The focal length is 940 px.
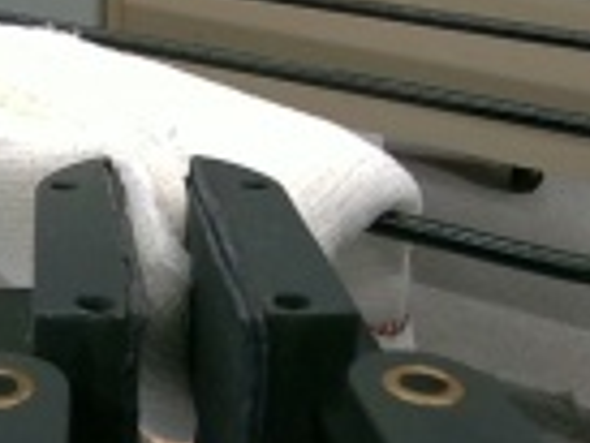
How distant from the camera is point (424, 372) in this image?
74mm

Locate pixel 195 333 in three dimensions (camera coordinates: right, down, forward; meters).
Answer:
(-0.010, 0.011, 0.092)

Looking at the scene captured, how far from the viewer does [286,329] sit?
0.07 m

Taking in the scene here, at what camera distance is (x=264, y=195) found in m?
0.09

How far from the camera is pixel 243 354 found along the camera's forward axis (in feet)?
0.25

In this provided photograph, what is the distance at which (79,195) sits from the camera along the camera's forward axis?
0.09 meters

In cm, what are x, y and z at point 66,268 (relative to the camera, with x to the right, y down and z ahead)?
(-1.9, 0.4, 7.6)

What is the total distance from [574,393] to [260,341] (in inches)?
60.64

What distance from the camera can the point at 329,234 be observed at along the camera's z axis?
104mm

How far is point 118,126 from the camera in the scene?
98 mm

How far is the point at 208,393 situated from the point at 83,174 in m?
0.03

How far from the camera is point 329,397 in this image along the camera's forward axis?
7.7 centimetres

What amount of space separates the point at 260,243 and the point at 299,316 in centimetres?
1.2

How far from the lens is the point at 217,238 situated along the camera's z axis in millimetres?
87

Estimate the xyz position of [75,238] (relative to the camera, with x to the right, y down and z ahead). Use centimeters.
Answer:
(-1.9, 0.2, 8.0)
